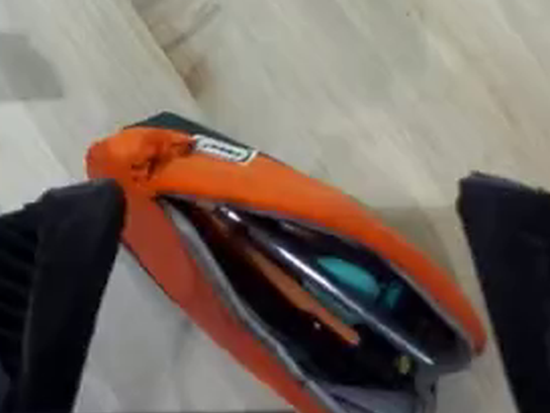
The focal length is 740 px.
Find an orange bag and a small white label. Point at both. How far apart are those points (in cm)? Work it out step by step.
Orange bag: at (310, 292), depth: about 40.2 cm
Small white label: at (211, 146), depth: about 40.2 cm
Gap in the image plane: about 9.6 cm
Depth gap = 40.2 - 40.2 = 0.0 cm
Straight-line distance = sqrt(gap in the image plane^2 + depth gap^2) = sqrt(9.6^2 + 0.0^2) = 9.6 cm
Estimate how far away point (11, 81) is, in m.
0.462
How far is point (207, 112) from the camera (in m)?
0.450
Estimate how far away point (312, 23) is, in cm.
44.9
